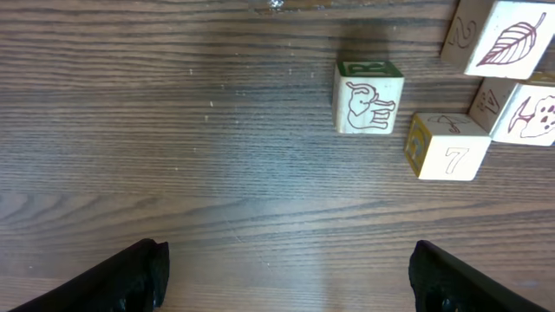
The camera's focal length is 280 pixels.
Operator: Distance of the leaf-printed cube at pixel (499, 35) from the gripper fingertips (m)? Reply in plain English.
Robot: From the fingertips, the distance to the leaf-printed cube at pixel (499, 35) comes to 0.129 m.
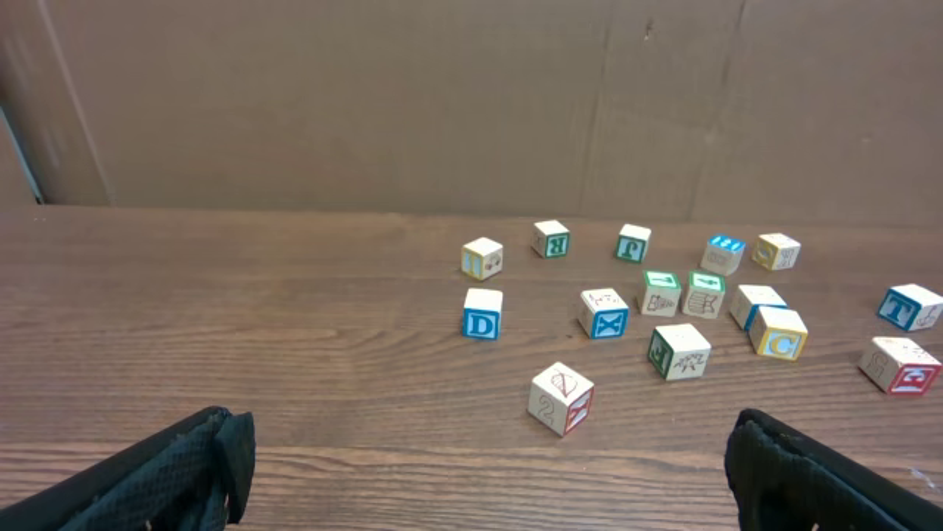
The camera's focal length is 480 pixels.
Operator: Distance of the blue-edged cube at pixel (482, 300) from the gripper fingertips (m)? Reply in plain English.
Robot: From the fingertips, the distance to the blue-edged cube at pixel (482, 300) comes to 0.304 m.
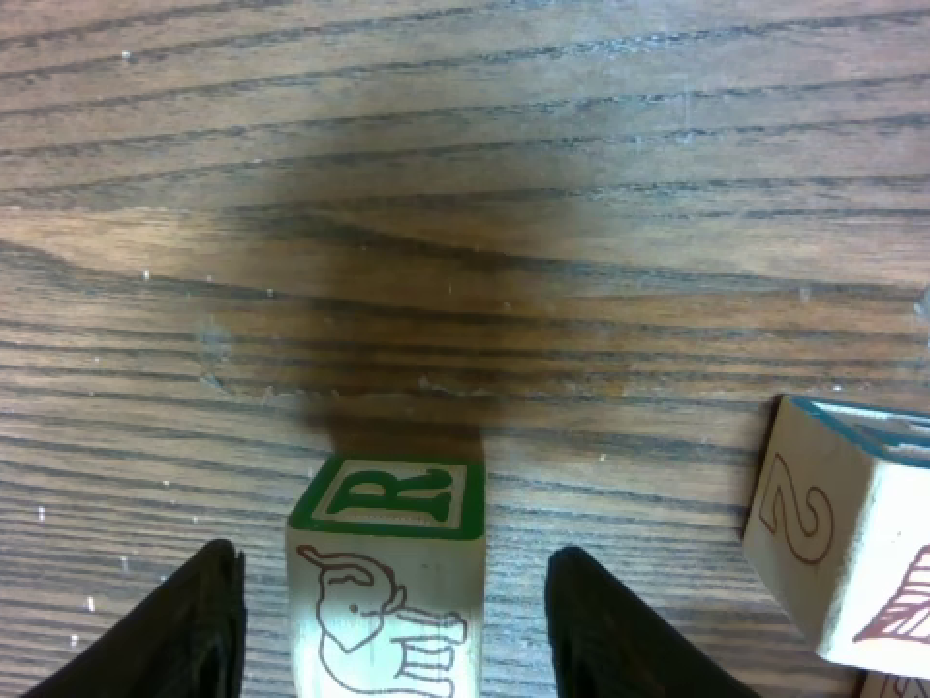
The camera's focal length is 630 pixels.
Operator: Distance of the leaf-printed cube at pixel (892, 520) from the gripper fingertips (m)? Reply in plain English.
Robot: From the fingertips, the distance to the leaf-printed cube at pixel (892, 520) comes to 0.065 m.
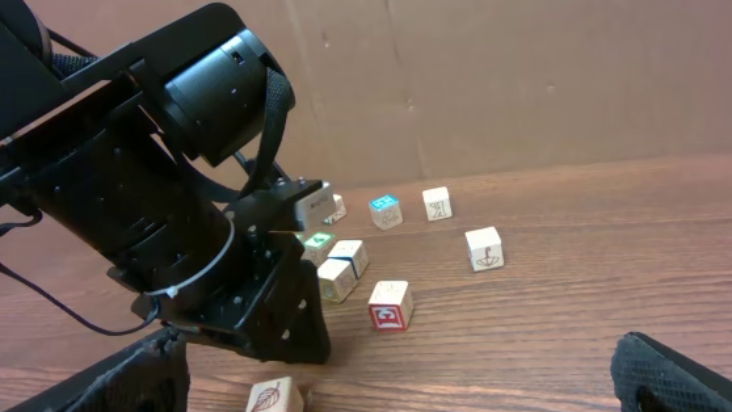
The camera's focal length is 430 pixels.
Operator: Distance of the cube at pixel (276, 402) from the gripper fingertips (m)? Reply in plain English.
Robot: From the fingertips, the distance to the cube at pixel (276, 402) comes to 0.238 m.
